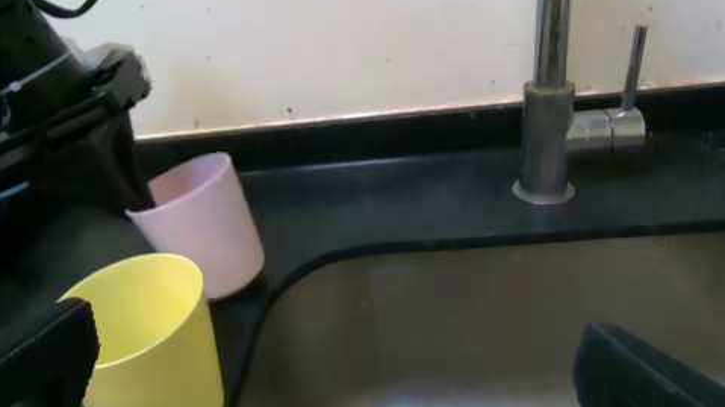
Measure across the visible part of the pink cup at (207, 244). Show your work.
Physical span ≈ 9.5 cm
Edges: (170, 170), (232, 293)
Apparent span = √((232 − 170)² + (293 − 170)²) = 138 px
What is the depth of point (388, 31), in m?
0.478
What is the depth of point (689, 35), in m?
0.455
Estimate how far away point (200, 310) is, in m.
0.242
